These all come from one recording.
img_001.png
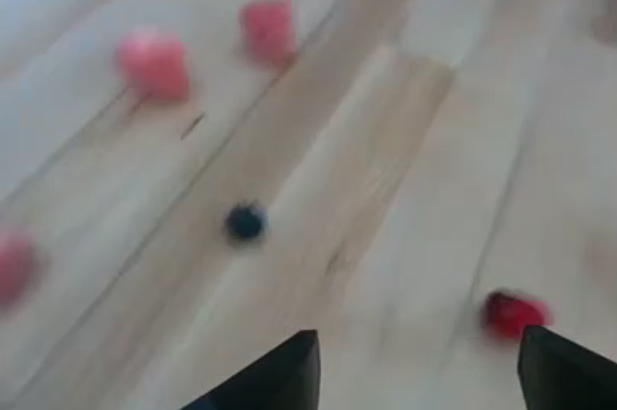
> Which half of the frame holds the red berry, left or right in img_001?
right
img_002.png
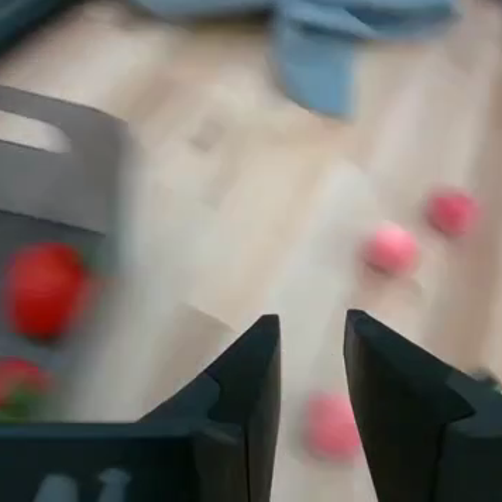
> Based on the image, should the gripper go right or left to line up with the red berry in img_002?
left
